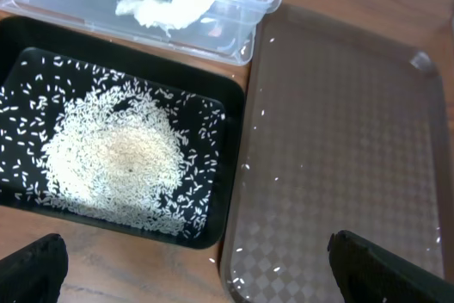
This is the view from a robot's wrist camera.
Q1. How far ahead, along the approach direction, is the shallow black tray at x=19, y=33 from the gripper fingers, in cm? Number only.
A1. 25.2

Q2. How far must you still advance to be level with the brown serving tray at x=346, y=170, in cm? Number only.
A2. 23.7

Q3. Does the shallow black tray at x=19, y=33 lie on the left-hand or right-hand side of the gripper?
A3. left

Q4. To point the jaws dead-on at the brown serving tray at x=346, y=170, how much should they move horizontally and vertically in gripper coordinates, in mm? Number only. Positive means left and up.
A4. -192, -109

